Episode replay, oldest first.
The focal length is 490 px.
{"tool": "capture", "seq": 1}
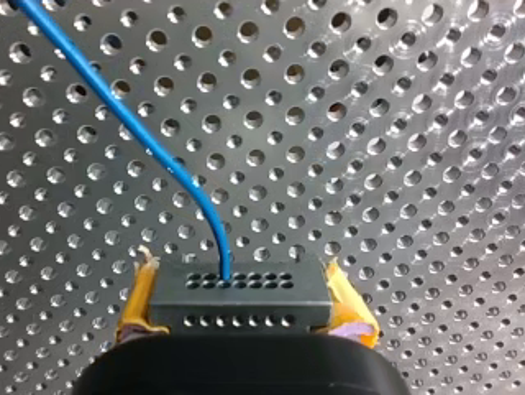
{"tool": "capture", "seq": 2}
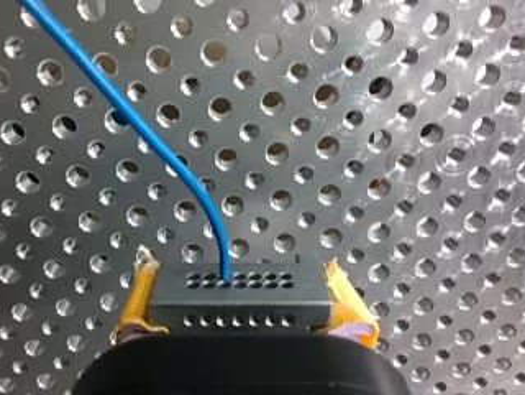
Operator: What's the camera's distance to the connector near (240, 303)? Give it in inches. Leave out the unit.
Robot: 4.3
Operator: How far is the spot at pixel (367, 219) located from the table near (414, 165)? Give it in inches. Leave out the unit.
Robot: 1.1
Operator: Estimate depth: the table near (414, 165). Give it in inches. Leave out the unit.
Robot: 8.1
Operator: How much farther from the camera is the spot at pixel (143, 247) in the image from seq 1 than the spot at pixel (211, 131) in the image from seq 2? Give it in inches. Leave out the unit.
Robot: 3.1
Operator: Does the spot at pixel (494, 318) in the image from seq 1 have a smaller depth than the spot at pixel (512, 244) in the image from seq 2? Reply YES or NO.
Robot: NO.
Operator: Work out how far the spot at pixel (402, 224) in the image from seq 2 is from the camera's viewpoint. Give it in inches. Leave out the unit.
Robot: 8.4
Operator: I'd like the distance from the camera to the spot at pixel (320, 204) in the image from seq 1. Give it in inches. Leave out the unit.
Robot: 10.6
